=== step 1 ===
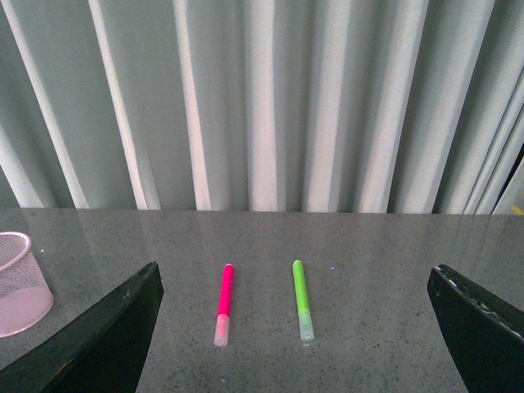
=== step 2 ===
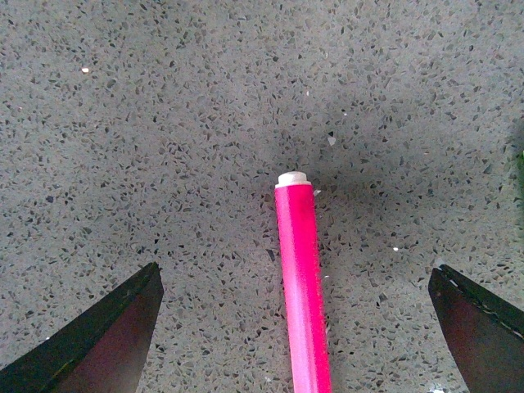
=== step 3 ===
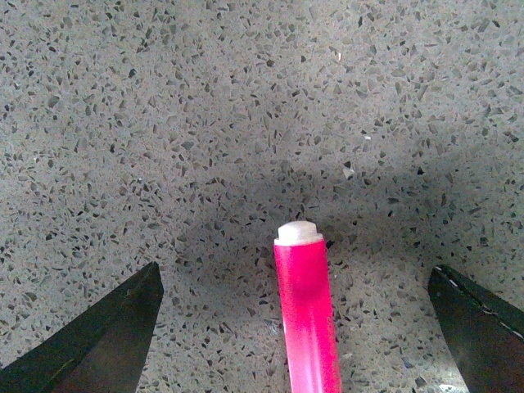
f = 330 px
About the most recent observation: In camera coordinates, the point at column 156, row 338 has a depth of 11.0 centimeters.
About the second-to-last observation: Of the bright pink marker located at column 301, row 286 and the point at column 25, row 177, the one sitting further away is the point at column 25, row 177.
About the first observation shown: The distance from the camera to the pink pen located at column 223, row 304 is 43.4 centimeters.
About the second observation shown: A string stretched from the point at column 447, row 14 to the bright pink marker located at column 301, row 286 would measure 13.3 centimeters.
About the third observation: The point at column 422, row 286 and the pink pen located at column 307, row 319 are 3.9 centimeters apart.
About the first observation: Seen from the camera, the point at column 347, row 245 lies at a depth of 57.2 centimeters.
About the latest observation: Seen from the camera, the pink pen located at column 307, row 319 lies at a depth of 9.4 centimeters.
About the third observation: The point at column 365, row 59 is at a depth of 10.5 centimeters.
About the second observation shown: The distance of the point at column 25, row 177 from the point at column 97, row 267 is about 5.6 centimeters.
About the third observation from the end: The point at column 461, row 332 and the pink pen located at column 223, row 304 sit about 38.0 centimeters from each other.
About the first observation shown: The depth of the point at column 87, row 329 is 7.0 centimeters.
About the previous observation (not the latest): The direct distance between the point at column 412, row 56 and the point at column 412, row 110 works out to 2.4 centimeters.
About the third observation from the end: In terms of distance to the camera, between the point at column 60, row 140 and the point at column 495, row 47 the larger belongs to the point at column 60, row 140.
